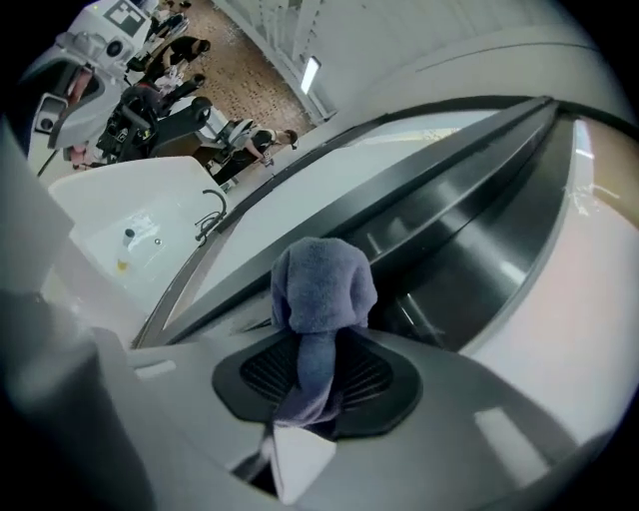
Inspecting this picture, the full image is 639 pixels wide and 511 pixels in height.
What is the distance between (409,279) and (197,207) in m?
1.720

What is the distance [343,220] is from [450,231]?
10.2 centimetres

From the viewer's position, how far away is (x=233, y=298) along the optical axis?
0.529ft

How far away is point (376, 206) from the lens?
0.140 meters

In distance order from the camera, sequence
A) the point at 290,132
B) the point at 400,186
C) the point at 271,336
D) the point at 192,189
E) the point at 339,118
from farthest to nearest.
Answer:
the point at 339,118 → the point at 290,132 → the point at 192,189 → the point at 400,186 → the point at 271,336

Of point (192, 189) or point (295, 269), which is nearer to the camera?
point (295, 269)

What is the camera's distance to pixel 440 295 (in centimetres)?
9.0

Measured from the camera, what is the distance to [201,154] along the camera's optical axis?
1389 millimetres

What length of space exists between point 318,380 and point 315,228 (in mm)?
140

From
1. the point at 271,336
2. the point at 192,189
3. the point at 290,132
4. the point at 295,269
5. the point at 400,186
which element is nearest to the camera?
the point at 271,336

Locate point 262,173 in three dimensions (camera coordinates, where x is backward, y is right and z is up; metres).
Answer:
(-2.275, -0.971, 1.323)

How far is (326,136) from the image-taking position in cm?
212.7

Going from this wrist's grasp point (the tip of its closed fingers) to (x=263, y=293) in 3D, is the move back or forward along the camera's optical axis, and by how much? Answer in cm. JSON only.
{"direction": "forward", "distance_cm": 4.8}

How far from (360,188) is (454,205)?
0.351 feet

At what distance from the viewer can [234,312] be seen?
15.8 centimetres

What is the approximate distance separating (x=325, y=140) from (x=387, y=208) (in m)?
2.696

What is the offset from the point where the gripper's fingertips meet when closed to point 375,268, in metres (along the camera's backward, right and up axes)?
(-0.007, 0.051, 0.039)

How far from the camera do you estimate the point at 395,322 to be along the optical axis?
99mm

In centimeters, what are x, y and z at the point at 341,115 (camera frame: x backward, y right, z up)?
(-198.4, 37.5, 228.2)

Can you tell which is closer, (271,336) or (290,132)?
(271,336)

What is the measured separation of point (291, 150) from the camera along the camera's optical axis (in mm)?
2181

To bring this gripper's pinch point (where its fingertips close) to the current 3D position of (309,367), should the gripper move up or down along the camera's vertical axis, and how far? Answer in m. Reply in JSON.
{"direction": "down", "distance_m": 0.022}

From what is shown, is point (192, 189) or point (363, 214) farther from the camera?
point (192, 189)

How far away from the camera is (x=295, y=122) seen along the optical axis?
9.304 ft

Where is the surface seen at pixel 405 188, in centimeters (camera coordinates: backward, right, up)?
(-13.6, 8.9, 6.5)

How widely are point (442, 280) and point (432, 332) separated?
41mm

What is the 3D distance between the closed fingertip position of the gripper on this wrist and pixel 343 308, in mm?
34
